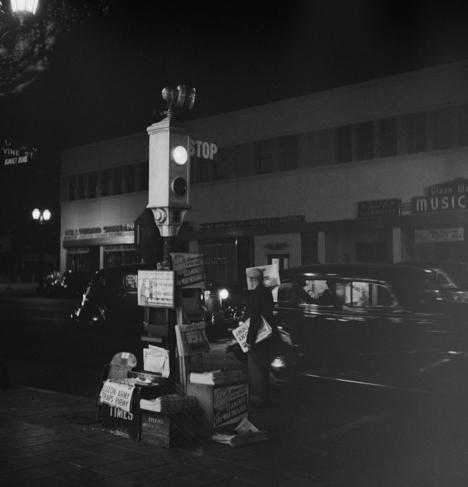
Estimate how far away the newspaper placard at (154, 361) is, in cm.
696.9
